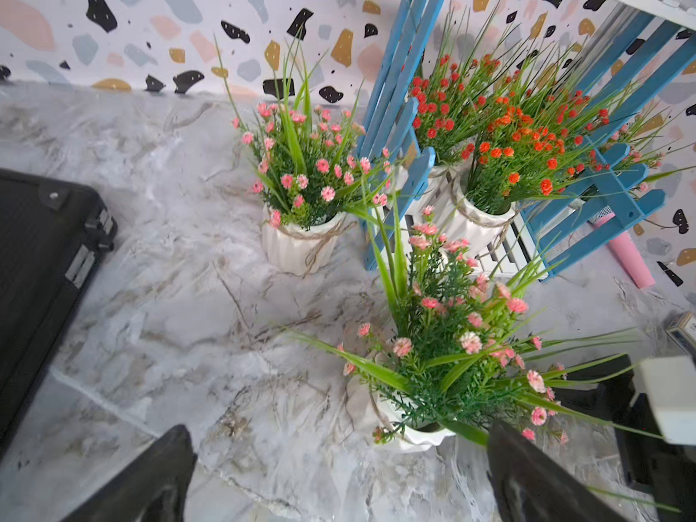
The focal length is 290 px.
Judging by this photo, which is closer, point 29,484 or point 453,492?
point 29,484

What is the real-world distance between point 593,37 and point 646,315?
1.803 ft

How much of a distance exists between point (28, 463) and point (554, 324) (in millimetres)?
576

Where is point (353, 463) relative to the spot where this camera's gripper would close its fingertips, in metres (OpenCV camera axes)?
(0.007, 0.123, 0.174)

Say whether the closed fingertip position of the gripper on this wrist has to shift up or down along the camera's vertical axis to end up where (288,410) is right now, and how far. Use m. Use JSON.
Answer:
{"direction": "down", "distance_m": 0.081}

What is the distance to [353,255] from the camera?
38.6 centimetres

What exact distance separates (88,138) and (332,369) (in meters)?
0.406

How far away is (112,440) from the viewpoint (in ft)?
0.753

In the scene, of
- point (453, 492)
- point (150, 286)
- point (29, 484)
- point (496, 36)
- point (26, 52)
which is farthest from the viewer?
point (496, 36)

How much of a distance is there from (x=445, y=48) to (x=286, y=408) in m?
0.626

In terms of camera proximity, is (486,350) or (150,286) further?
(150,286)

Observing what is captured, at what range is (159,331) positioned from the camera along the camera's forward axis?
27.9cm

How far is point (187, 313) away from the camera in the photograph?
0.294 meters

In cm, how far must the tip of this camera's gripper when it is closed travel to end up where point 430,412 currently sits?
12.1

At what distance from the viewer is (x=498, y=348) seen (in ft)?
0.535

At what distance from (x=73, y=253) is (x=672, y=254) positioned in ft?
3.077

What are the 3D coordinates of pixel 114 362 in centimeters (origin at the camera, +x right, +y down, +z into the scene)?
(-21.1, 8.6, 25.7)

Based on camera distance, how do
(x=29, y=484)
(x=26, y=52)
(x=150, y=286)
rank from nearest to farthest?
(x=29, y=484) < (x=150, y=286) < (x=26, y=52)

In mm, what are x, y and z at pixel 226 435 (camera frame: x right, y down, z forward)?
(-107, 145, 252)

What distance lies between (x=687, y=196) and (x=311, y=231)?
0.730 m

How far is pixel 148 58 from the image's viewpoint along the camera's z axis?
0.429 m

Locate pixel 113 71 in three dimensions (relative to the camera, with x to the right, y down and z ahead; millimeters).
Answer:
(-343, -259, 427)

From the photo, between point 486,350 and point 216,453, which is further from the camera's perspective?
point 216,453

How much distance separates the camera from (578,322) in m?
0.434

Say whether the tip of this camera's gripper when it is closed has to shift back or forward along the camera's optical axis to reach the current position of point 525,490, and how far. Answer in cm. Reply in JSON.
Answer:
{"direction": "back", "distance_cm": 1.9}

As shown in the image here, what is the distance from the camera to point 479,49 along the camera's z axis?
0.589m

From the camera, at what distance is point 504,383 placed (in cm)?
18.0
